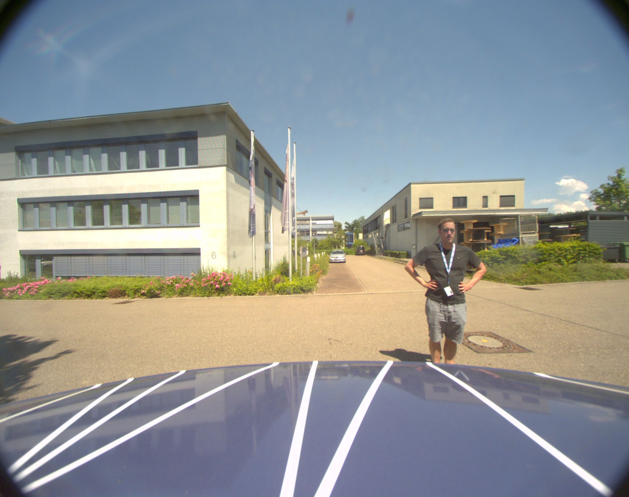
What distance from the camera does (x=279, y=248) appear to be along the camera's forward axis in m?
21.2

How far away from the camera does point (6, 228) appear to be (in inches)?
548

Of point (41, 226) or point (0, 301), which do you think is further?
point (41, 226)

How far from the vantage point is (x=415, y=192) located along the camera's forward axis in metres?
26.2

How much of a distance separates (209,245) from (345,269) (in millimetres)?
9516

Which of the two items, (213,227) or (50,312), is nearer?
(50,312)

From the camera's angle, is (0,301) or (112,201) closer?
(0,301)

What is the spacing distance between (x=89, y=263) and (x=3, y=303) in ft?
14.7

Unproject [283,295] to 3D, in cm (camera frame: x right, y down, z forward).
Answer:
(-118, 161, 804)

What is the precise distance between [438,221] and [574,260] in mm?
16856

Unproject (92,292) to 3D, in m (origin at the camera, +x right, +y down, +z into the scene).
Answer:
(-8.74, 1.63, 8.66)

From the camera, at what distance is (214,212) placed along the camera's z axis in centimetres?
1197

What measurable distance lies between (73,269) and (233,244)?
10.2 meters

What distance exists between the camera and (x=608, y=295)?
666 centimetres

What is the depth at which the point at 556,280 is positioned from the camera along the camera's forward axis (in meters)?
8.27

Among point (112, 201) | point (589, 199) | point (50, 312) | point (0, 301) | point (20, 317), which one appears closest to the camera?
point (20, 317)

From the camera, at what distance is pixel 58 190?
13300 millimetres

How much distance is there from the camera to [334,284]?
1031 cm

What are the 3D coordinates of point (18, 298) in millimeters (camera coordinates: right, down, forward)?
(-12409, 1982, 9232)

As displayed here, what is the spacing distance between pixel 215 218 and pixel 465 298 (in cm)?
1215

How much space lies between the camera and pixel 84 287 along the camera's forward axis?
9393 mm

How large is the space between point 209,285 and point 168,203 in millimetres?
9265

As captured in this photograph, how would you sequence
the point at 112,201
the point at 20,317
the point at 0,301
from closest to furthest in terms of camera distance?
the point at 20,317, the point at 0,301, the point at 112,201
